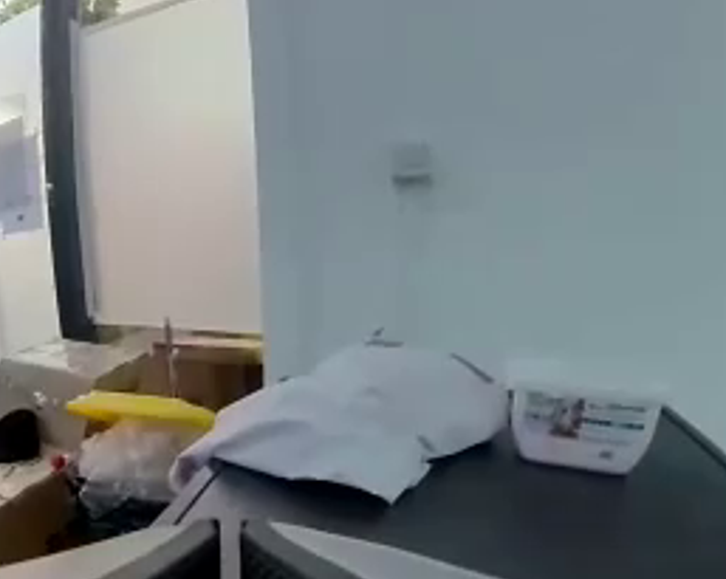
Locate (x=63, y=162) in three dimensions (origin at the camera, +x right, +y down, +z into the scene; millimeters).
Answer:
(-1140, -537, 1380)

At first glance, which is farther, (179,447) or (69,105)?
(69,105)

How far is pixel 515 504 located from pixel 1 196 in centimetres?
216.0

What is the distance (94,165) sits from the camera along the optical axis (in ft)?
4.626

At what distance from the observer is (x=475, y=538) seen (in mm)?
320

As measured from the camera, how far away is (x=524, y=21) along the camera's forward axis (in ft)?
2.927

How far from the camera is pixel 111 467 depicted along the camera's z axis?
29.92 inches

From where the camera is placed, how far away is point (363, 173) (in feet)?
3.229

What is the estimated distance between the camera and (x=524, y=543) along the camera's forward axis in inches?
12.36

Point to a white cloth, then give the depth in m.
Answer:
[357, 405], 0.394 m

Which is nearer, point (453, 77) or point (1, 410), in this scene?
point (453, 77)

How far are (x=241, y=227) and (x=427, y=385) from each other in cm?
108.1

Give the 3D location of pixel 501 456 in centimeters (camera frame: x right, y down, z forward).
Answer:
(15.4, 17.3, 45.3)

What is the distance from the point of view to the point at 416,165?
967 millimetres

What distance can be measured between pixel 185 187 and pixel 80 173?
1.673 feet

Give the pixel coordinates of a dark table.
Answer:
[653, 526]

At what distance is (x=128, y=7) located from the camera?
1.307 metres

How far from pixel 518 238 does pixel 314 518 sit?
790mm

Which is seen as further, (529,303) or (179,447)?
(529,303)
